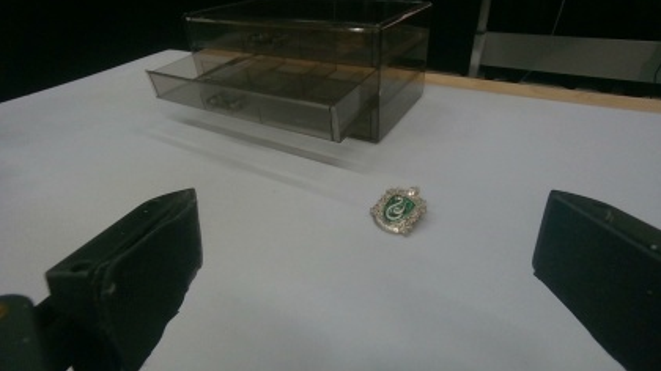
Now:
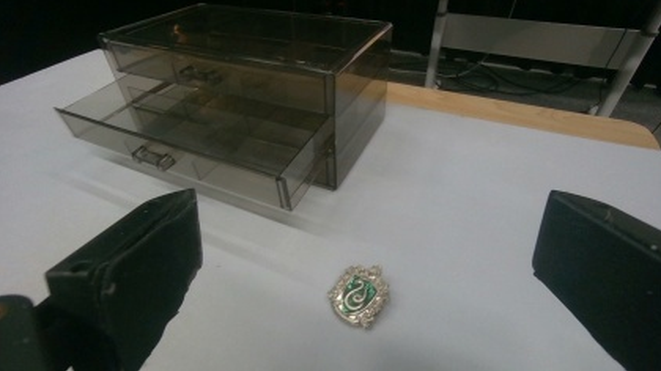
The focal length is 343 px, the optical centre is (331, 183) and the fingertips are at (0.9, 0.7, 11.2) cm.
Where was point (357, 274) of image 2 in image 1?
[397, 193]
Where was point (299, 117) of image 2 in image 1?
[349, 74]
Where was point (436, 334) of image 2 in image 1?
[469, 242]
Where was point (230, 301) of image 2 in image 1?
[284, 214]
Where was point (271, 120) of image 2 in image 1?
[323, 79]
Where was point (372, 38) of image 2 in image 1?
[414, 10]
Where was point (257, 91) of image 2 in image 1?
[312, 52]
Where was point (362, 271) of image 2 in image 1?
[402, 190]
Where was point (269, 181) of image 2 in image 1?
[324, 109]
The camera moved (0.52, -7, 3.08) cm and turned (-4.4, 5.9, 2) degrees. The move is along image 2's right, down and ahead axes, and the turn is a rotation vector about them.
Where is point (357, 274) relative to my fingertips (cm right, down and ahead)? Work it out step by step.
In image 1: (397, 193)
Lens distortion: small
Without the rotation = (397, 193) rotated by (4.4, -5.9, -2) degrees = (361, 165)
Disparity in y = 165 - 274 = -109 px
Pixels from centre = 165 - 183 = -18 px
Depth = (focal length · move down - pixels from centre · move ahead) / disparity = (343 · (-7) - (-18) · 3.08) / (-109) = (-2401 - (-55.44)) / (-109) = -2345.56 / (-109) = 21.5 cm
Right of the camera = (x - centre x) · depth / focal length = (357 - 331) · 21.5 / 343 = 1.6 cm
Down from the camera = (y - centre y) · depth / focal length = (274 - 183) · 21.5 / 343 = 5.7 cm
Offset = (right, down, depth) - fingertips = (1.6, 5.7, 21.5) - (0.9, 0.7, 11.2) = (0.7, 5.0, 10.3) cm
Between the fingers? no
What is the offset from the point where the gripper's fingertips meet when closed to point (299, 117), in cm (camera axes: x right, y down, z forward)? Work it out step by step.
In image 1: (349, 74)
Lens distortion: small
Without the rotation = (349, 74) rotated by (4.4, -5.9, -2) degrees = (309, 44)
Disparity in y = 44 - 117 = -73 px
Pixels from centre = 44 - 183 = -139 px
Depth = (focal length · move down - pixels from centre · move ahead) / disparity = (343 · (-7) - (-139) · 3.08) / (-73) = (-2401 - (-428.12)) / (-73) = -1972.88 / (-73) = 27.0 cm
Right of the camera = (x - centre x) · depth / focal length = (299 - 331) · 27.0 / 343 = -2.5 cm
Down from the camera = (y - centre y) · depth / focal length = (117 - 183) · 27.0 / 343 = -5.2 cm
Offset = (right, down, depth) - fingertips = (-2.5, -5.2, 27.0) - (0.9, 0.7, 11.2) = (-3.4, -5.9, 15.8) cm
Between the fingers? no
